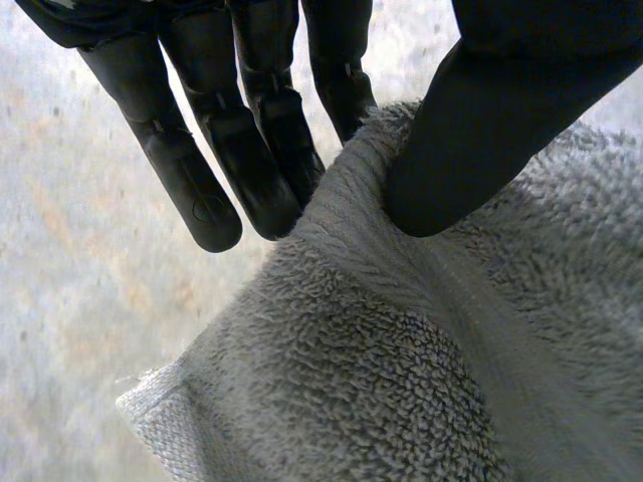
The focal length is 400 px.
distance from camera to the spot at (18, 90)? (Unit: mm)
576 mm

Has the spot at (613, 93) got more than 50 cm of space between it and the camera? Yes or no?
yes

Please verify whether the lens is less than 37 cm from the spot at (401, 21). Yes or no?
no

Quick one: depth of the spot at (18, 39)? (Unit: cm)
59.5 cm

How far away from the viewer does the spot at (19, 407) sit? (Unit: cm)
48.5 cm

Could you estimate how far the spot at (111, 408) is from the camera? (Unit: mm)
500 mm

